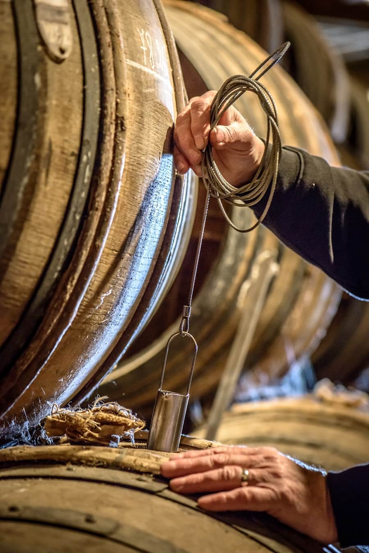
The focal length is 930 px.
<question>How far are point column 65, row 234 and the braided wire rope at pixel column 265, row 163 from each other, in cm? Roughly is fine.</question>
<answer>Approx. 27 centimeters</answer>
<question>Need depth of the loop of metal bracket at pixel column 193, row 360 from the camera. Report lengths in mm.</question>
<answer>Approx. 1021 millimeters</answer>
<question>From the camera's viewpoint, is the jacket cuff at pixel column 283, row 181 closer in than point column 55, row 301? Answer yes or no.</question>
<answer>No</answer>
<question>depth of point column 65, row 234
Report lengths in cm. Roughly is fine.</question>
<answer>Approx. 88 centimeters</answer>
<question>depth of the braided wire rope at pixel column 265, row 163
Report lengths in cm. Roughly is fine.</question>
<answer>Approx. 104 centimeters</answer>
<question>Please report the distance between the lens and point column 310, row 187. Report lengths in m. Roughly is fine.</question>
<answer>Approx. 1.11 meters</answer>
